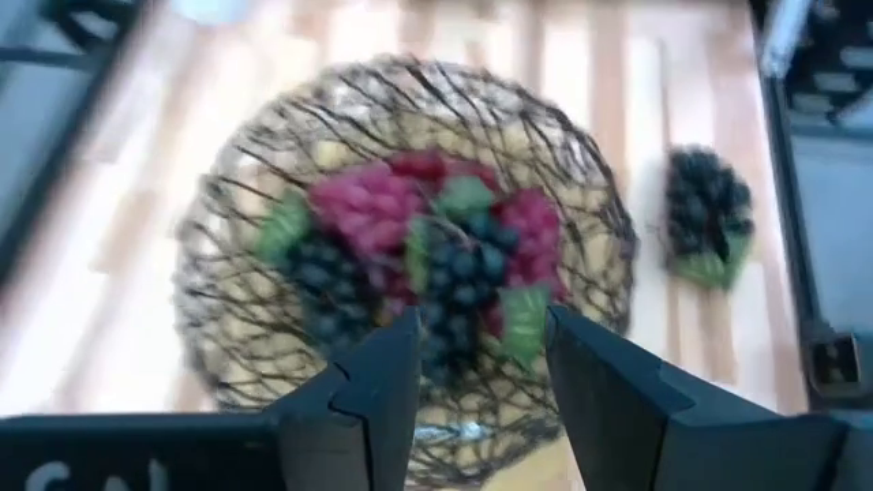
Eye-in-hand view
distance left right from fingers to the basket at 392,104? Round it. Answer: left by 5 centimeters
does the gripper need to shift left to line up with the large green leaf at 287,227 Answer: yes
Is the basket at 392,104 still farther away than 10 centimeters along the line the tool tip is pointing? Answer: yes
